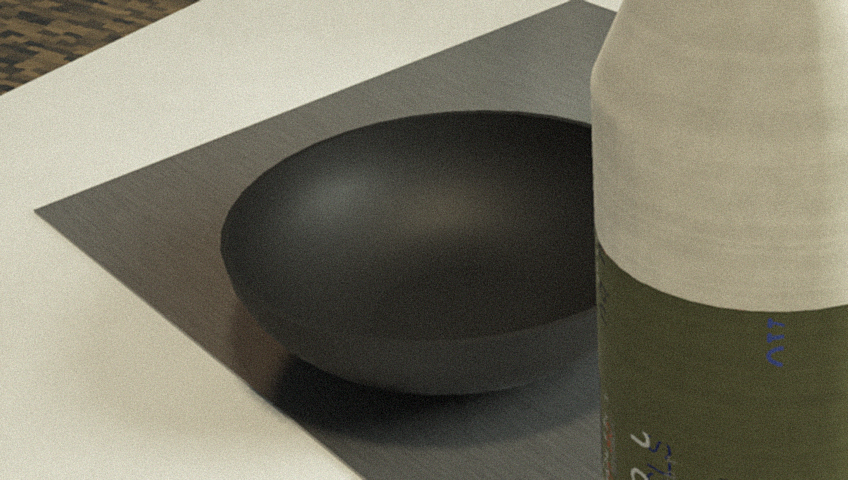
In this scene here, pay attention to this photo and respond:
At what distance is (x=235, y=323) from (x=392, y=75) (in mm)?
239

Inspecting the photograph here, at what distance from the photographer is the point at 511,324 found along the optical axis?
0.566 metres

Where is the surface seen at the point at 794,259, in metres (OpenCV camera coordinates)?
(0.074, 0.004, 0.294)

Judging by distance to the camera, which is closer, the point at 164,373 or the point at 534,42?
the point at 164,373

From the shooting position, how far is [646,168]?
0.982 ft

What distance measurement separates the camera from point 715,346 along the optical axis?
30.9 cm

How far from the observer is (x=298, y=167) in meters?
0.605

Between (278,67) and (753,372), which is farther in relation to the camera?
(278,67)

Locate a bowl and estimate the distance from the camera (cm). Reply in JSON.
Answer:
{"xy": [426, 251], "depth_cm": 61.5}

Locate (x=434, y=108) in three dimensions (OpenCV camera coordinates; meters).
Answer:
(0.005, -0.067, 0.747)

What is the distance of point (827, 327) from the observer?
30.3 centimetres

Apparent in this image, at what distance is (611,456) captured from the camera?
355 millimetres

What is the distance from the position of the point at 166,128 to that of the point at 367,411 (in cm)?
27.9

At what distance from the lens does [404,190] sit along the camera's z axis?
2.055 ft

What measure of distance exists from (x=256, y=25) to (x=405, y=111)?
164mm

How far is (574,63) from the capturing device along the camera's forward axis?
2.560ft

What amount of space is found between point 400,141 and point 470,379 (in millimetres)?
164

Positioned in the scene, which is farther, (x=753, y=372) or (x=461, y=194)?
(x=461, y=194)
